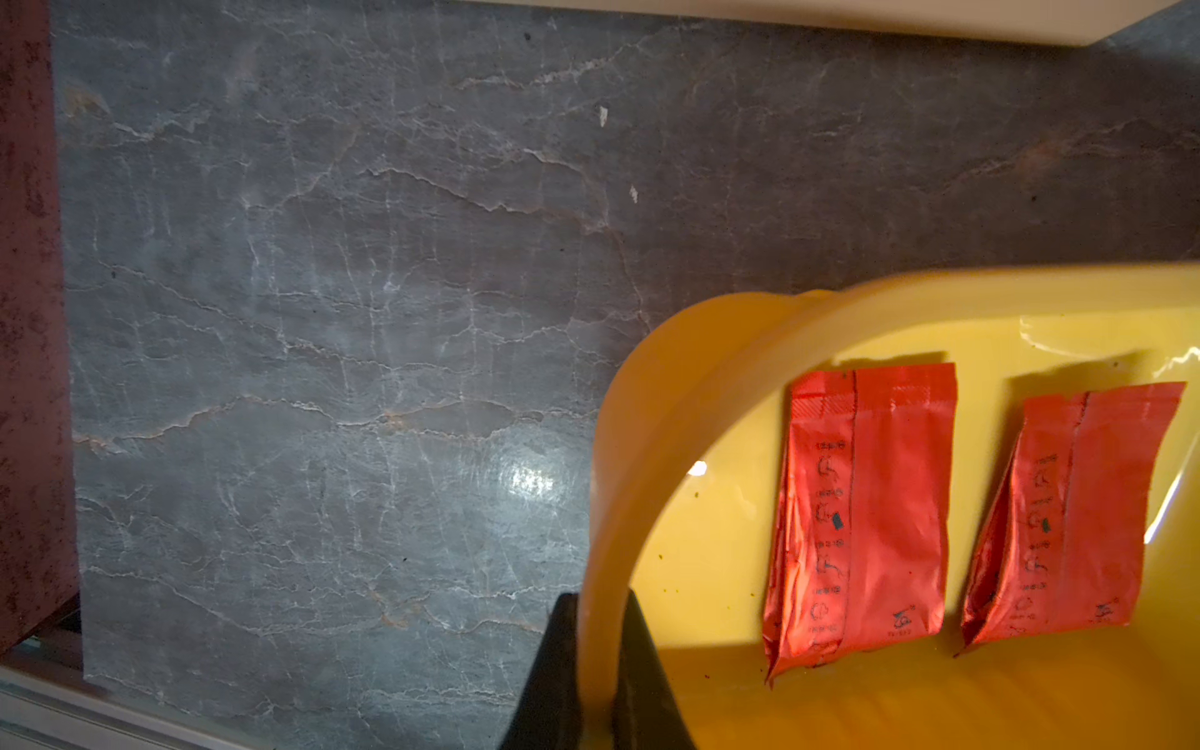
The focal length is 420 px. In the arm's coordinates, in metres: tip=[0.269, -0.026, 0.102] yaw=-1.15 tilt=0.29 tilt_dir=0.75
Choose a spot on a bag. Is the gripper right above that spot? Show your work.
Bag: pixel (856, 582)
Spot straight below the gripper: (596, 608)
Gap right in the picture ~ 0.080 m
Gap up in the picture ~ -0.022 m (measured parallel to the ground, though from here the point appears above the landing spot)
Picture right, in the arm's axes = (cos(yaw), sin(yaw)) = (cos(-1.15), sin(-1.15)) = (0.408, -0.913)
Picture up, in the arm's axes = (-sin(yaw), cos(yaw)) = (0.913, 0.408)
Move = gap right * picture right + gap up * picture up = 0.080 * (0.408, -0.913) + (-0.022) * (0.913, 0.408) = (0.013, -0.082) m
New position = tip + move = (0.269, -0.026) + (0.013, -0.082) = (0.282, -0.108) m
Length of the move = sqrt(0.013**2 + (-0.082)**2) = 0.083 m
Lined up (within 0.02 m)? 0.083 >= 0.02, so no
